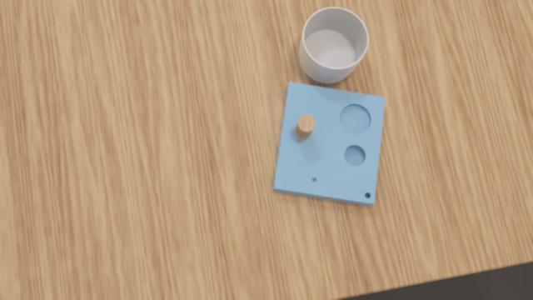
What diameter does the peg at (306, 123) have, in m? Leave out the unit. 0.020
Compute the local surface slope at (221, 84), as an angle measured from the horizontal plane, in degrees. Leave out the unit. 0
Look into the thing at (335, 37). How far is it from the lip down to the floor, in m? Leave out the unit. 0.054
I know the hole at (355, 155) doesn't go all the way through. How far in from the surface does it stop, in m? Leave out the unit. 0.013
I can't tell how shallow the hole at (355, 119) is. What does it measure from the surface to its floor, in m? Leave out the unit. 0.008
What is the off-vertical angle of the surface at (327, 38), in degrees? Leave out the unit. 90
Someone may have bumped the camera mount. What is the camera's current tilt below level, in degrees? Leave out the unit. 76
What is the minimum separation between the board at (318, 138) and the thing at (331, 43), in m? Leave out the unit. 0.009
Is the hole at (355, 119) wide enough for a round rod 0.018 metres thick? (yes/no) yes
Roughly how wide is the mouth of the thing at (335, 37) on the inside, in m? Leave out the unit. 0.074
